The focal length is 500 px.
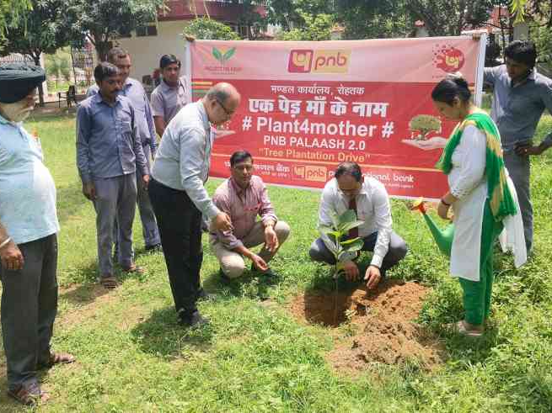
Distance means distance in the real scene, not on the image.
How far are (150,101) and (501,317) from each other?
14.5 ft

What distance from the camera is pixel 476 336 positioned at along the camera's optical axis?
3.35 metres

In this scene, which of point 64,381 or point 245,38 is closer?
point 64,381

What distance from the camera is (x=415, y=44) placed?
4.47 metres

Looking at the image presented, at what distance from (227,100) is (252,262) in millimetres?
1934

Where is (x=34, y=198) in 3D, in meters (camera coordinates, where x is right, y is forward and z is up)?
(-1.40, 2.84, 0.04)

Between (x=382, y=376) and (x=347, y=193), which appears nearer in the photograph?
(x=382, y=376)

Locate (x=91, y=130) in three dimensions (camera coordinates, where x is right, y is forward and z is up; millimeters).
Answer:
(-1674, 4477, 688)

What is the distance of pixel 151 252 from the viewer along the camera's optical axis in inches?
215

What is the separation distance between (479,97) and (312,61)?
5.22 ft

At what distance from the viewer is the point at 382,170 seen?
15.6ft

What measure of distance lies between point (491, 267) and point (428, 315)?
60 centimetres

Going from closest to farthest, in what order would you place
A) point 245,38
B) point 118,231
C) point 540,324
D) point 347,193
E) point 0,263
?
1. point 0,263
2. point 540,324
3. point 347,193
4. point 118,231
5. point 245,38

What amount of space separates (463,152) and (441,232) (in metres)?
0.67

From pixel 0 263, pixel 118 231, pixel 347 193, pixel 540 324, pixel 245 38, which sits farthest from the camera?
pixel 245 38

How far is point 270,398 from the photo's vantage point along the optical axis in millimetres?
2840

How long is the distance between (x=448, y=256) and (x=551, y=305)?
87 cm

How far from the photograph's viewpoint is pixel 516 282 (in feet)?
12.9

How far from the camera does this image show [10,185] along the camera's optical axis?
2.75 metres

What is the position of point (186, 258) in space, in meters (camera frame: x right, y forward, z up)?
(-0.67, 3.71, -0.39)

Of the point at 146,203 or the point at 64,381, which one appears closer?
the point at 64,381

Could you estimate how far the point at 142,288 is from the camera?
4.60 metres

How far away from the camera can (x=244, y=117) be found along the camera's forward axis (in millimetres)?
5278
